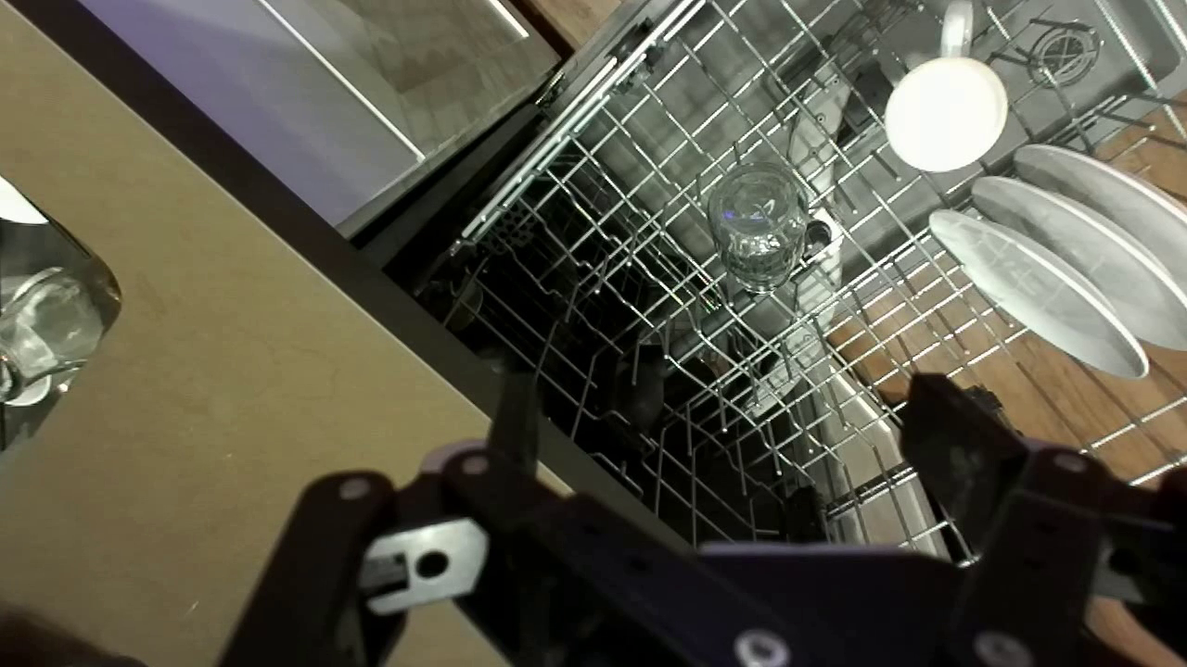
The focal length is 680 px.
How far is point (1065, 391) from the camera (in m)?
0.64
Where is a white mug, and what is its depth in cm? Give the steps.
Pixel: (946, 115)
Edges: (916, 66), (1004, 126)
Span in the image = sqrt((1004 - 916)^2 + (126 - 66)^2) = 107 px
True span: about 7.6 cm
Distance from the camera = focal length * true span / span in the image = 680 * 7.6 / 107 = 48.3 cm
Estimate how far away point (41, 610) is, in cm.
53.1
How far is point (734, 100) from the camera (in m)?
0.61
